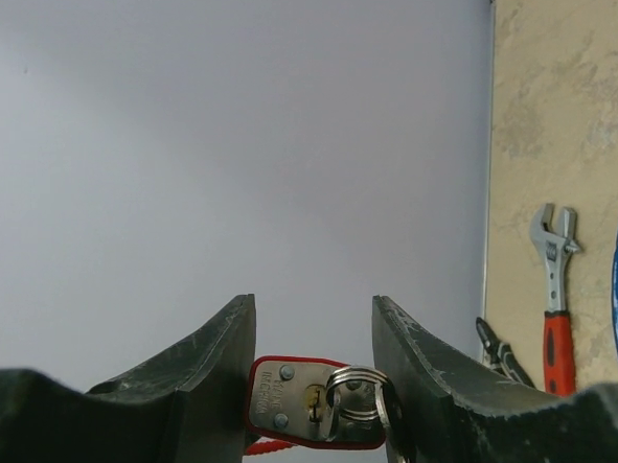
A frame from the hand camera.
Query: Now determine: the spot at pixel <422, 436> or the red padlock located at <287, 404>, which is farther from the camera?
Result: the red padlock located at <287, 404>
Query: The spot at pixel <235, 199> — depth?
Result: around 688 mm
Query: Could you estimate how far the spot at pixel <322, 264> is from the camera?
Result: around 693 mm
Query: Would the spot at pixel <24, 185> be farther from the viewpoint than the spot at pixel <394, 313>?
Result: yes
